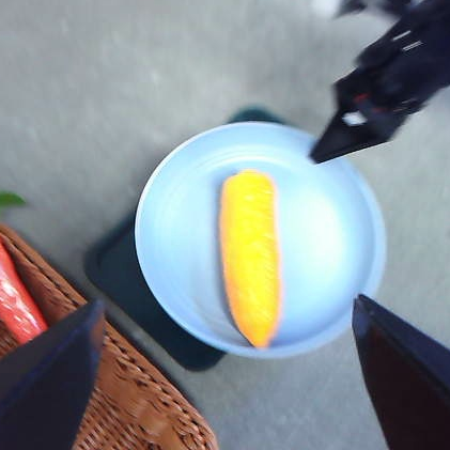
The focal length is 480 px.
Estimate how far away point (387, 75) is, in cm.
35.6
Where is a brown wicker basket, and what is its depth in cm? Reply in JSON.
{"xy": [138, 407], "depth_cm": 38.1}
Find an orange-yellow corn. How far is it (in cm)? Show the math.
Position in the image: (251, 255)
Endpoints: (244, 170), (255, 346)
Apparent span = √((255 - 244)² + (346 - 170)²) = 176 px
Real span ≈ 15.0 cm
Depth = focal length · real span / apparent span = 480 · 15.0 / 176 = 40.9 cm
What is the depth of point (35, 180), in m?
0.529
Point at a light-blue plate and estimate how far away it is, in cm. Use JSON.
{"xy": [329, 247], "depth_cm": 45.1}
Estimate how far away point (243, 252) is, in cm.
39.6
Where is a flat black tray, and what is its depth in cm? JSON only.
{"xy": [121, 279], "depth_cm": 46.4}
